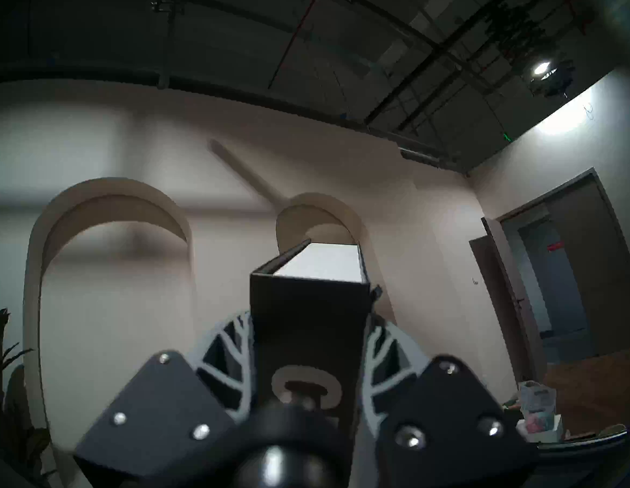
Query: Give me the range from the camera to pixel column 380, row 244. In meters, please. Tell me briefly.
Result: 2.06 m from the camera.
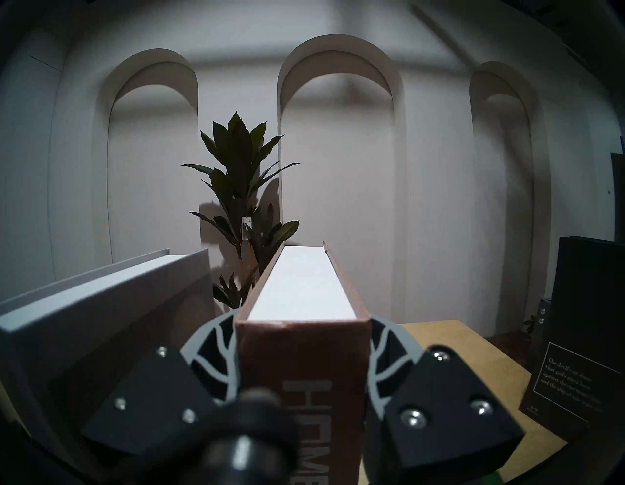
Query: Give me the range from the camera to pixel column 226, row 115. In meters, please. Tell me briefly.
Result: 1.36 m from the camera.
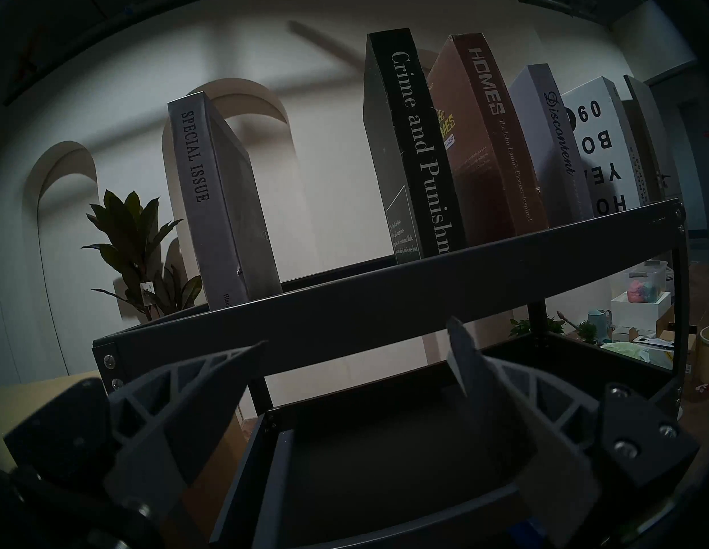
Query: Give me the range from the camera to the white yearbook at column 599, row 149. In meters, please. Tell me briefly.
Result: 0.29 m from the camera.
